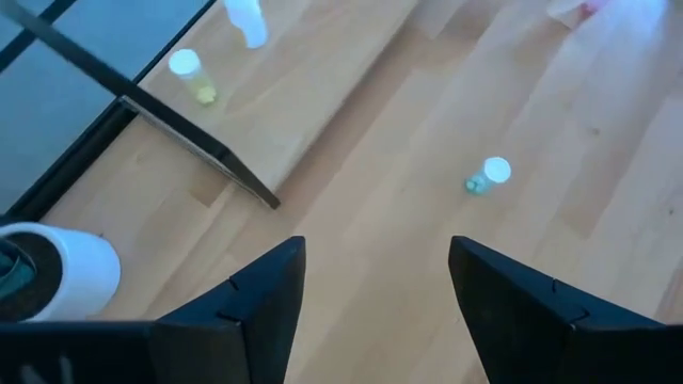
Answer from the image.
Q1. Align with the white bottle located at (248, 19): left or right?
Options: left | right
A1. left

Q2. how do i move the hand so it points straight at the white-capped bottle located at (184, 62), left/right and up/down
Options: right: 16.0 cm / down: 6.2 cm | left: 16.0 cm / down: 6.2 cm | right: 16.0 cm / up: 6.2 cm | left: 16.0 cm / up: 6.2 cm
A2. left: 16.0 cm / up: 6.2 cm

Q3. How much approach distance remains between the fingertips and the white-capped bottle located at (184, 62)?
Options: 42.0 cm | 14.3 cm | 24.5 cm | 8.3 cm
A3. 24.5 cm

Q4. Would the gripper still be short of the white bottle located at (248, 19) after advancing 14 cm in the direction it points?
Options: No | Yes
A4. Yes

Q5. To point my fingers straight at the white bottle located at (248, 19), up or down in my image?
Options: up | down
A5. up

